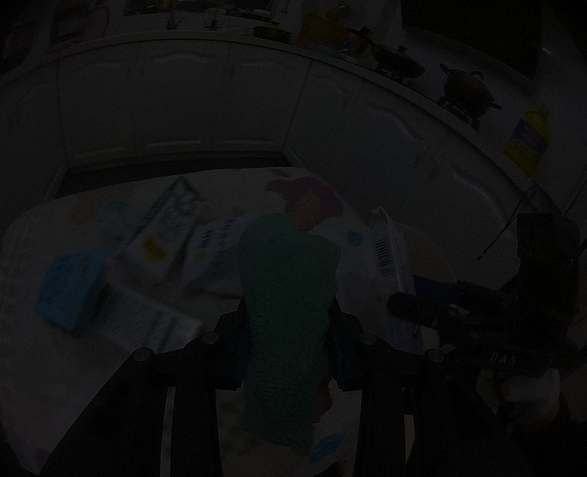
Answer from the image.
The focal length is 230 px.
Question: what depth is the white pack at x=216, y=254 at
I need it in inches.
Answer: 8.4 inches.

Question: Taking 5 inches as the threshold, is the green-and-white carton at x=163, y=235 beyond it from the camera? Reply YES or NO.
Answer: YES.

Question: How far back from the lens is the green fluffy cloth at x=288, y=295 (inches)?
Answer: 3.6 inches.

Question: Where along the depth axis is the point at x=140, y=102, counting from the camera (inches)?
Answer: 32.7 inches.

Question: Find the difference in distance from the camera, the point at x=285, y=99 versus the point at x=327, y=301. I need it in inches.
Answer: 43.1 inches.

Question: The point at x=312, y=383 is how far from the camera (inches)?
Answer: 3.4 inches.

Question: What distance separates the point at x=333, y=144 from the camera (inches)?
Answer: 41.0 inches.

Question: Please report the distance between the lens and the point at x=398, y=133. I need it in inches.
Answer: 28.2 inches.

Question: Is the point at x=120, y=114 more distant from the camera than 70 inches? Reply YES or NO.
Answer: NO.

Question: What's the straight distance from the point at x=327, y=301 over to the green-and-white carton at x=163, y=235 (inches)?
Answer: 7.0 inches.

